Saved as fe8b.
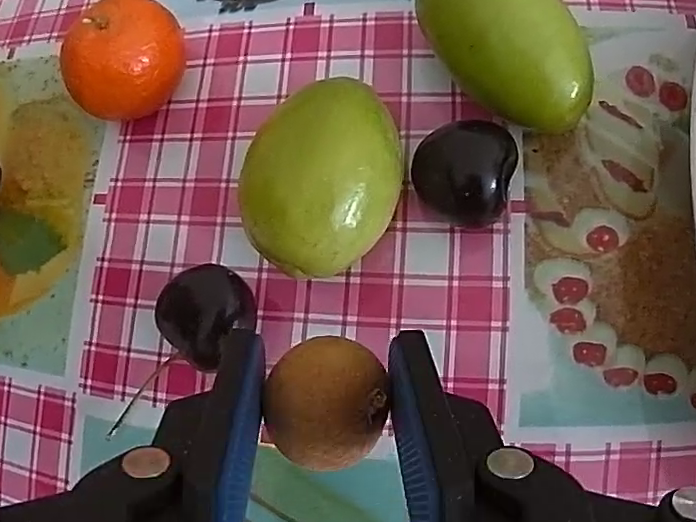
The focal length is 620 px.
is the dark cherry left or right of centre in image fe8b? right
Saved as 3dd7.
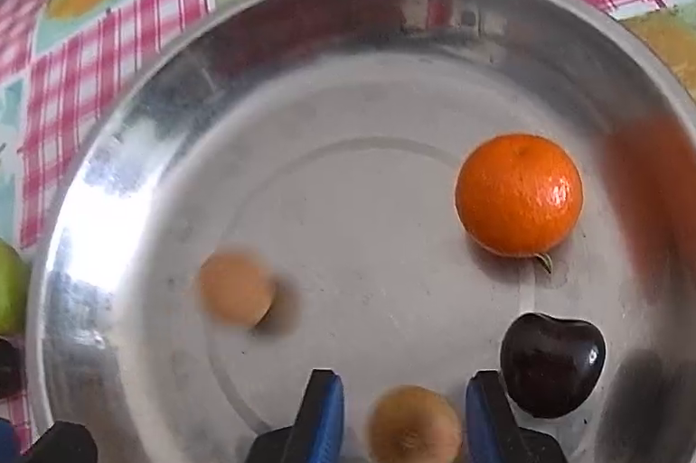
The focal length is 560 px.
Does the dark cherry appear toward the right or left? right
